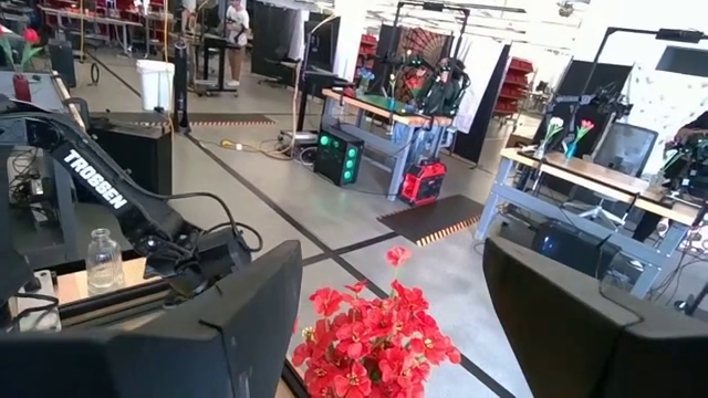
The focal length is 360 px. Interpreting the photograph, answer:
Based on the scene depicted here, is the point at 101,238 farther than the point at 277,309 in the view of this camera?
Yes

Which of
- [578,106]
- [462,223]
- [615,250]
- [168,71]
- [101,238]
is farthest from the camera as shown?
[168,71]

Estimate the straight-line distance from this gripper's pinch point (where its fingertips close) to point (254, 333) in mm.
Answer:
47

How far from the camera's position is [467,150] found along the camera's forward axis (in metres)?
5.454

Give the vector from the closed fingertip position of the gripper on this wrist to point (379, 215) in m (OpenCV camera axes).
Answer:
(0.252, 0.147, 3.298)

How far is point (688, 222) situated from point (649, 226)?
29.4 cm

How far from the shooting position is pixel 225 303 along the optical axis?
2.60 inches

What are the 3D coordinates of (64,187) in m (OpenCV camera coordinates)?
(-1.352, -0.047, 1.680)

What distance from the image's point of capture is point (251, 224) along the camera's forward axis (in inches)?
111.42

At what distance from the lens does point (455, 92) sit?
3.646 meters

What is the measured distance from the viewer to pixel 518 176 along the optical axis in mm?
3005

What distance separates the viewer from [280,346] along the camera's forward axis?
0.306 feet

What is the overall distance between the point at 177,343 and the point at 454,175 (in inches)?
201.35

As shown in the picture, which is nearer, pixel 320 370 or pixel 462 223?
pixel 320 370

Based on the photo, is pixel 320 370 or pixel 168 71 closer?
pixel 320 370

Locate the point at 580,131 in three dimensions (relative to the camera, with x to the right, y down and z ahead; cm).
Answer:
(186.7, -54.4, 292.7)

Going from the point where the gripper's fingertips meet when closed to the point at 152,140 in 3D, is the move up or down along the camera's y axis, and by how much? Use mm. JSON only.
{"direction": "up", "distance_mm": 412}

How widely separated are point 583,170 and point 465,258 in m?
1.073

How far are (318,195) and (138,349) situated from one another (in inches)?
139.94

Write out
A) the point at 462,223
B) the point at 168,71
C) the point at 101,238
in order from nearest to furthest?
the point at 101,238 < the point at 462,223 < the point at 168,71

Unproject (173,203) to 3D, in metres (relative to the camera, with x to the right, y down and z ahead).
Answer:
(-1.445, 0.053, 2.898)

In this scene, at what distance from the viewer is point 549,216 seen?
268.8cm

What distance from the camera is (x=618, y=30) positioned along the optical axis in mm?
2817

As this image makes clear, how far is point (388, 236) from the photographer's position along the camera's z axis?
3.041 m

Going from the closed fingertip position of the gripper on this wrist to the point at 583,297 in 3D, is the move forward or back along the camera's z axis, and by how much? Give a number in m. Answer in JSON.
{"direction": "back", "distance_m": 0.040}

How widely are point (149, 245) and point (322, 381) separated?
0.346 metres

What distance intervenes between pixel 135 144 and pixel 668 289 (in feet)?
13.175
